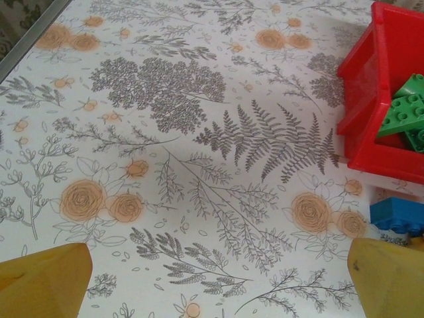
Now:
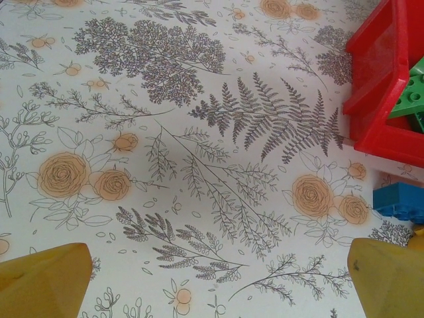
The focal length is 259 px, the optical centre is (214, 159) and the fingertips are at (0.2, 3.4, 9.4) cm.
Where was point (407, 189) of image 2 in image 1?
[400, 204]
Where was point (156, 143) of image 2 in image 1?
[164, 168]
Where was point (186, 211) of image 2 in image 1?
[193, 230]
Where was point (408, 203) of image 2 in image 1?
[402, 217]
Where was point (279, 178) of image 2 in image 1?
[279, 197]
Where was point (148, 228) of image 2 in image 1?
[158, 247]
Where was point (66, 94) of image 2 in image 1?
[84, 127]
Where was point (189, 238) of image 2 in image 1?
[197, 255]
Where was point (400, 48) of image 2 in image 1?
[381, 75]
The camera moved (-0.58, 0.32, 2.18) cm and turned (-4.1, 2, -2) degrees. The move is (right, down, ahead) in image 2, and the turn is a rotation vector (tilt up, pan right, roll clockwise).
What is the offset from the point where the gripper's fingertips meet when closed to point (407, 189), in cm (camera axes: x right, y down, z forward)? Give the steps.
In image 1: (400, 204)
Lens distortion: small
Corrected for the turn = (400, 204) rotated by (4.1, -2, 2) degrees = (383, 190)
Parallax in x = 383 - 407 = -24 px
Pixels from centre = 383 - 214 = 169 px
Depth = (focal length · move right - pixels from centre · move ahead) / parallax = (259 · (-0.58) - 169 · 2.18) / (-24) = (-150.22 - 368.42) / (-24) = -518.64 / (-24) = 21.6 cm
Right of the camera ≈ 16.3 cm
Down from the camera ≈ 2.6 cm
Offset = (right, down, depth) - fingertips = (16.3, 2.6, 21.6) - (0.2, 3.4, 9.4) = (16.1, -0.8, 12.2) cm
If I closed now, would that point be between the fingertips? no
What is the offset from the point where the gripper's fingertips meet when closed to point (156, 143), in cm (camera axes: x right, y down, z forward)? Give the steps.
In image 1: (164, 168)
Lens distortion: small
Corrected for the turn = (164, 168) rotated by (4.1, -2, 2) degrees = (155, 148)
Parallax in y = 148 - 143 = 5 px, too small to triangulate
Depth ≈ 23.3 cm
Right of the camera = (x - centre x) · depth / focal length = (156 - 214) · 23.3 / 259 = -5.2 cm
Down from the camera = (y - centre y) · depth / focal length = (143 - 159) · 23.3 / 259 = -1.4 cm
Offset = (right, down, depth) - fingertips = (-5.2, -1.4, 23.3) - (0.2, 3.4, 9.4) = (-5.4, -4.8, 13.9) cm
If I closed now, would that point be between the fingertips? no
